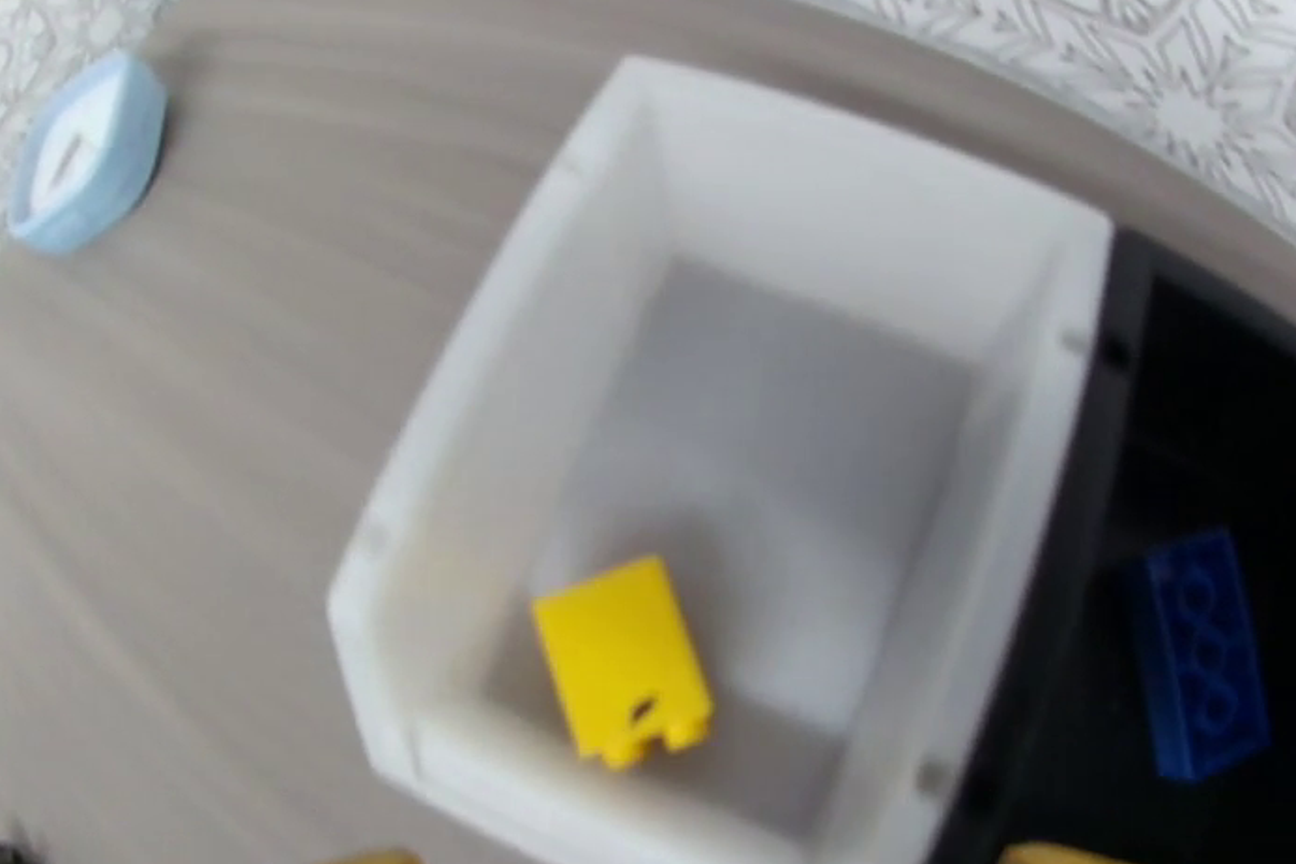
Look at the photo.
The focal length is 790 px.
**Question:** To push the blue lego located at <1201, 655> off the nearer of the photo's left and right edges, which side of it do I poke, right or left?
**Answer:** left

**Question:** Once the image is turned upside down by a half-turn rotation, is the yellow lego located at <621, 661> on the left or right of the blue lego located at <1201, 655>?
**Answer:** right

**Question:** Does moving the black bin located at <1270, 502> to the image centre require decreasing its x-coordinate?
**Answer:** yes

